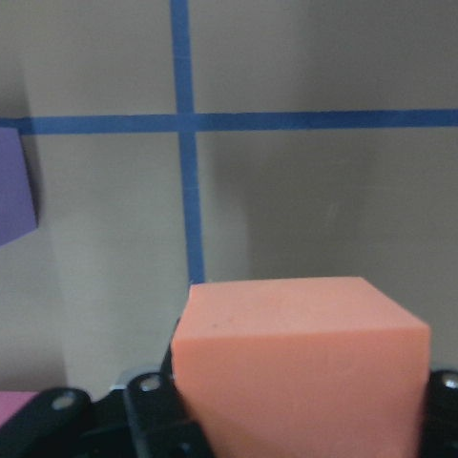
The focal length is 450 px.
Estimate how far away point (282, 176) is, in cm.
26.0
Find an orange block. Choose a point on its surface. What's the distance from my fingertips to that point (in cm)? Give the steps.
Where the fingertips would meet: pixel (285, 335), depth ≈ 15.9 cm
Orange block: pixel (307, 367), depth ≈ 10.5 cm
Forward = object depth - fingertip depth = 10.5 - 15.9 = -5.4 cm
Right of the fingertips ≈ 0.1 cm
Down from the fingertips ≈ -0.6 cm
Distance = sqrt(forward^2 + right^2 + down^2) = sqrt((-5.4)^2 + 0.1^2 + (-0.6)^2) = 5.4 cm
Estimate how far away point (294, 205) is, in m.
0.263
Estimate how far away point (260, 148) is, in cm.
25.6
